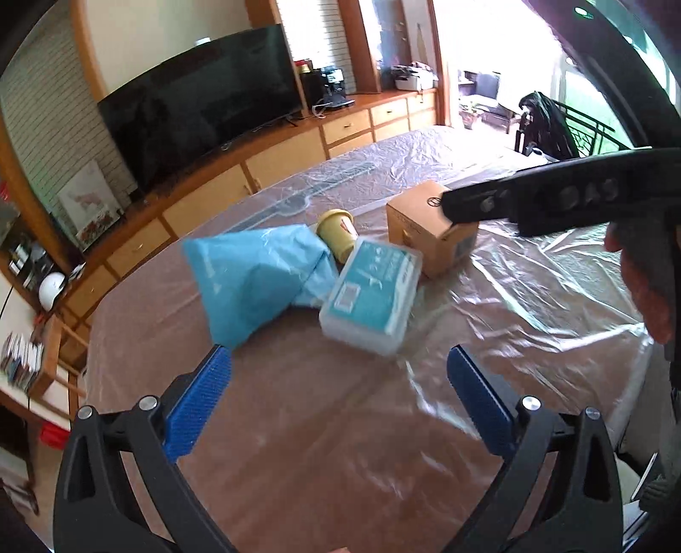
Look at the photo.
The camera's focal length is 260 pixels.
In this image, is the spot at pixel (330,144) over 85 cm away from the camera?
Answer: yes
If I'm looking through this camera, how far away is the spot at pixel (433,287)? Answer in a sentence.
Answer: The spot at pixel (433,287) has a depth from the camera of 19.3 cm.
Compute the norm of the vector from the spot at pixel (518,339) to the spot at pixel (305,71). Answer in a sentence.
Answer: The distance separating the spot at pixel (518,339) and the spot at pixel (305,71) is roughly 215.8 cm.
